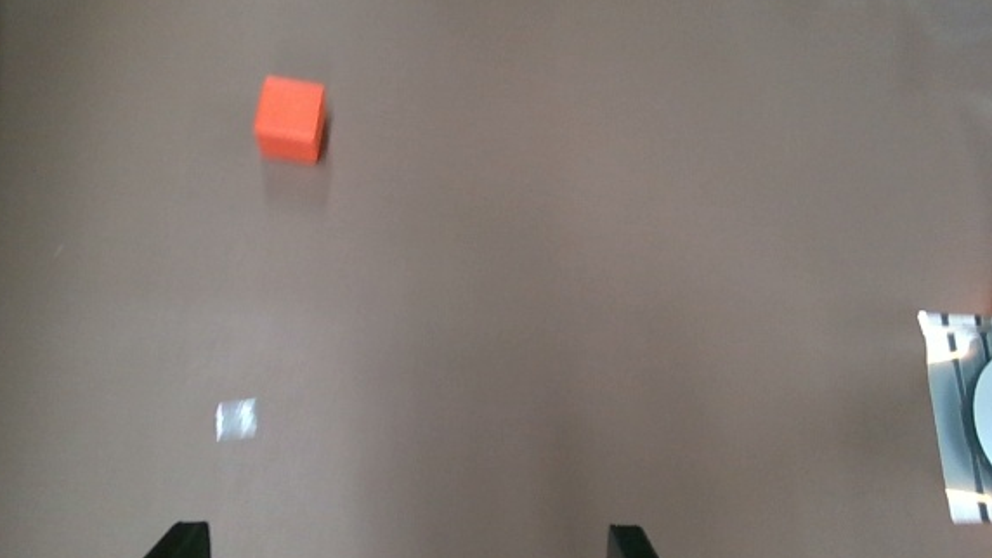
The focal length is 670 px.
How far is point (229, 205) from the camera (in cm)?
57.4
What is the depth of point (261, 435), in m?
0.536
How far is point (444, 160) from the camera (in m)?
0.615
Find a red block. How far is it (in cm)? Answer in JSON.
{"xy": [288, 125], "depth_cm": 55.6}
